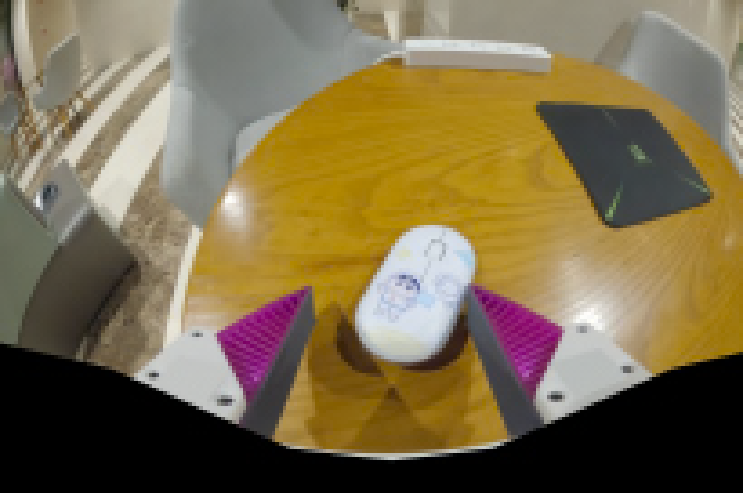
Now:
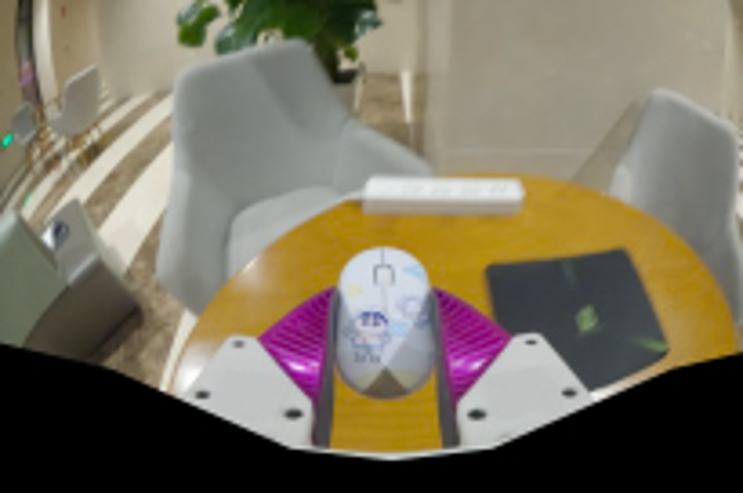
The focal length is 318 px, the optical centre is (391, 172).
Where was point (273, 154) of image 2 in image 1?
[276, 66]
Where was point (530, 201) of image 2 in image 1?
[556, 66]
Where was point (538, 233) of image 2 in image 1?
[571, 88]
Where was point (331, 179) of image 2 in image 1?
hidden
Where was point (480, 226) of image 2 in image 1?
[518, 78]
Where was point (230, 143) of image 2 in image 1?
[231, 57]
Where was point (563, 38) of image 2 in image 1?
out of view
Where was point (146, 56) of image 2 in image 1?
[125, 21]
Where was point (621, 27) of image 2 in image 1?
out of view
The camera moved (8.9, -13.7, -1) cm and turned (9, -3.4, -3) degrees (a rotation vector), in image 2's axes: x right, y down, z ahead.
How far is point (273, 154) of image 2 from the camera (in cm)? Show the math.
Same point in image 1: (276, 66)
Lens distortion: too large to triangulate
Estimated depth: about 95.9 cm
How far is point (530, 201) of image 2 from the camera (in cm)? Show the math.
Same point in image 1: (556, 66)
Lens distortion: too large to triangulate
Estimated depth: about 48.2 cm
